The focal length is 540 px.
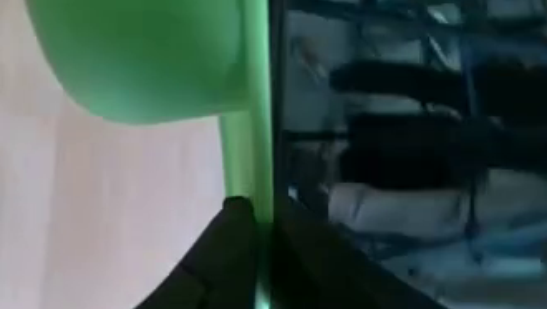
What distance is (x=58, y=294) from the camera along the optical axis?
25.2 centimetres

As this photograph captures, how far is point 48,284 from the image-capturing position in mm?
247

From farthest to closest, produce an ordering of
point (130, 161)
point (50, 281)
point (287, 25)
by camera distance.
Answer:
1. point (287, 25)
2. point (130, 161)
3. point (50, 281)

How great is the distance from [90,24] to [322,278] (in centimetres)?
5.3

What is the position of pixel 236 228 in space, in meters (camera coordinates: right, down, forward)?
(-0.006, 0.012, 0.088)

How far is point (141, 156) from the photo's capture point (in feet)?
0.979

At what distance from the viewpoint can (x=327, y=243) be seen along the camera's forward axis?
0.275 feet

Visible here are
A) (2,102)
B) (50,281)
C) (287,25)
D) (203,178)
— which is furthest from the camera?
(287,25)

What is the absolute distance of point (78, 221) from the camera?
0.262 meters

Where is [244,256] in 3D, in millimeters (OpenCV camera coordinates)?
(-4, 14, 78)

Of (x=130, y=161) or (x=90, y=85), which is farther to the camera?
(x=130, y=161)

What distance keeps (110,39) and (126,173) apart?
0.696 feet

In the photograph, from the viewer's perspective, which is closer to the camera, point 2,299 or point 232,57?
point 232,57

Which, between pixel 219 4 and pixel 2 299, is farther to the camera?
pixel 2 299

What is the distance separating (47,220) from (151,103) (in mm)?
181

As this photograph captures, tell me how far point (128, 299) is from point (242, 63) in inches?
9.38

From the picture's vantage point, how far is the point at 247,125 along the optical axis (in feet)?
0.304

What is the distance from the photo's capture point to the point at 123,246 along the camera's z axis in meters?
0.287

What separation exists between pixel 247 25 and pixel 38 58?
0.190 meters

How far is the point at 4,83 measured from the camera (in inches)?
8.84

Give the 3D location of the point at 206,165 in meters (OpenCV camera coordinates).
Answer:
(-0.044, 0.007, 0.348)

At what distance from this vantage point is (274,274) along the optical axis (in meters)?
0.088
